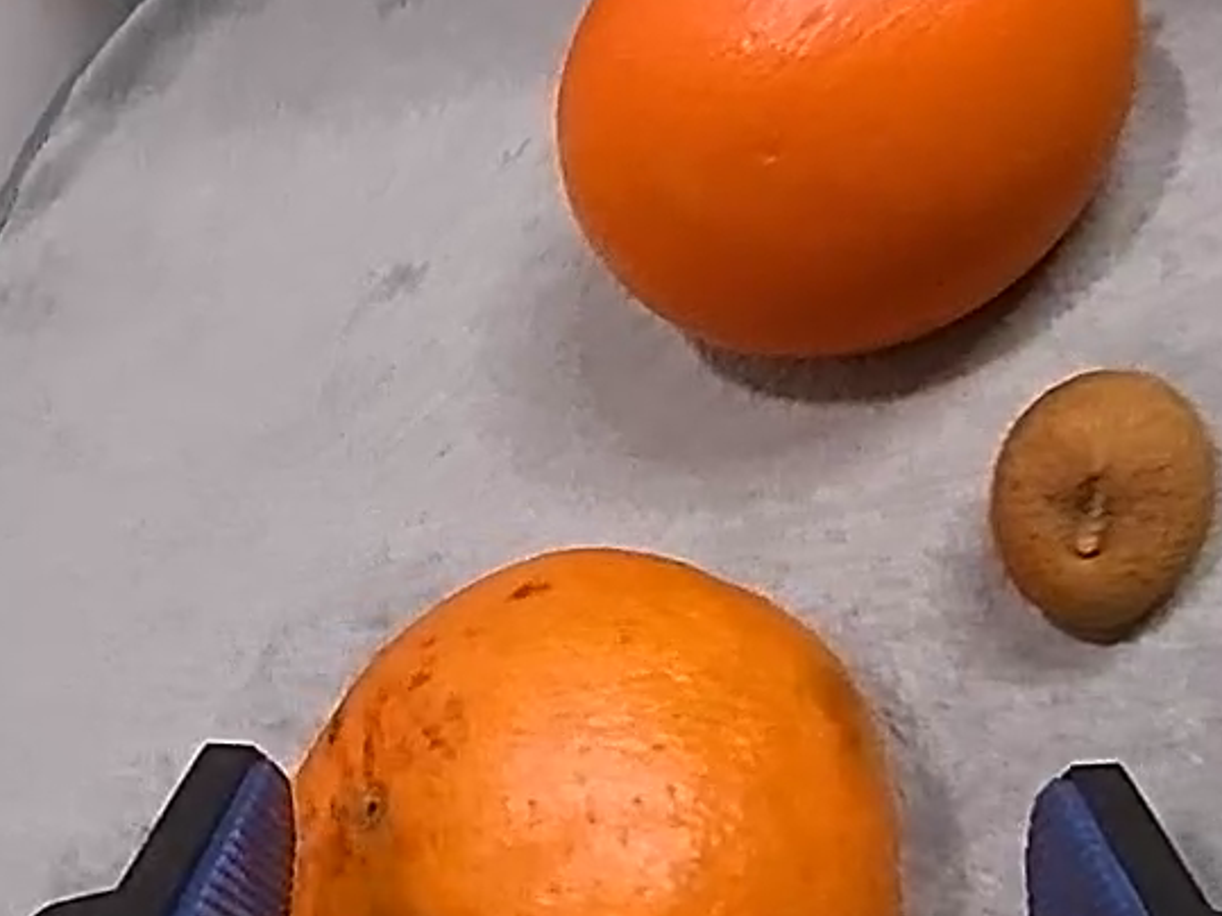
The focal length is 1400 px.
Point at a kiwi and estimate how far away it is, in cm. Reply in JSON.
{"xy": [1107, 470], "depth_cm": 13.9}
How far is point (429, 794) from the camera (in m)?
0.123
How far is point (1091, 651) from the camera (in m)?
0.150
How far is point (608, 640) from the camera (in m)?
0.129
